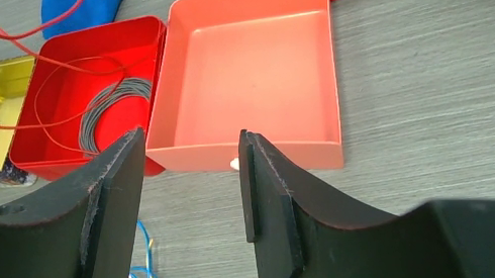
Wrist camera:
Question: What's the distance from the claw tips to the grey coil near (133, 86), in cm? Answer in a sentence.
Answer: The gap is 36.5 centimetres.

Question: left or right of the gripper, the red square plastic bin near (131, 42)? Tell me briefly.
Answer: Left, as far as I can tell.

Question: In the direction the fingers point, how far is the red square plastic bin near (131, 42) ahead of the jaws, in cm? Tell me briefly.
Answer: 31.4 centimetres forward.

